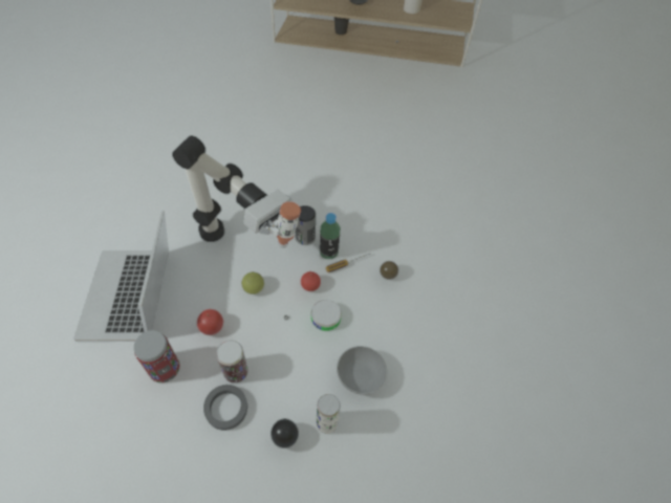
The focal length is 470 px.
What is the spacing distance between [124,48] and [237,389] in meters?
1.758

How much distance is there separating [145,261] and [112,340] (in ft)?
0.864

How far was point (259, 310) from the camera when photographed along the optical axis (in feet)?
4.343

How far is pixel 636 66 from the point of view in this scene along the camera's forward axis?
2.150 m

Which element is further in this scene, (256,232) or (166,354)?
(256,232)

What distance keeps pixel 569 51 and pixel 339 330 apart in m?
1.789

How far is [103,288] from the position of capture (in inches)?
52.21

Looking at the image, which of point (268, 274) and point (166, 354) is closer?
point (166, 354)

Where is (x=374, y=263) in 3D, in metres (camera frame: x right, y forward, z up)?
(0.119, 1.443, -0.037)

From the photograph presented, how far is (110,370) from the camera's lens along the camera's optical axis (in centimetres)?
119.4

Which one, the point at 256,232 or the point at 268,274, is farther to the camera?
the point at 268,274

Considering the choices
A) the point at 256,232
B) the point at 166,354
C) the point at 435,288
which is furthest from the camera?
the point at 435,288

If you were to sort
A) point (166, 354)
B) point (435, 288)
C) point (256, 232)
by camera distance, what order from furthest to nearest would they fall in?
1. point (435, 288)
2. point (256, 232)
3. point (166, 354)

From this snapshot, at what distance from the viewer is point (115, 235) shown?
1.460 metres

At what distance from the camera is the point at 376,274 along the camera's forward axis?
55.90 inches

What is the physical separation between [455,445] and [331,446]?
11.59 inches

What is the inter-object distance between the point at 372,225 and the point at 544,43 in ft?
4.643

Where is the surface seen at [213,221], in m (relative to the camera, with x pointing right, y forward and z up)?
(-0.376, 1.414, 0.092)

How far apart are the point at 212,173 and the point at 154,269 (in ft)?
0.999

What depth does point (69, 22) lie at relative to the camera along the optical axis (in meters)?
2.232

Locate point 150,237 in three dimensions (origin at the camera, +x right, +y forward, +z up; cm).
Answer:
(-59.3, 146.2, 4.5)

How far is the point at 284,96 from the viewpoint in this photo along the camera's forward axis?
193.0 centimetres

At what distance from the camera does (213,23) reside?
89.18 inches
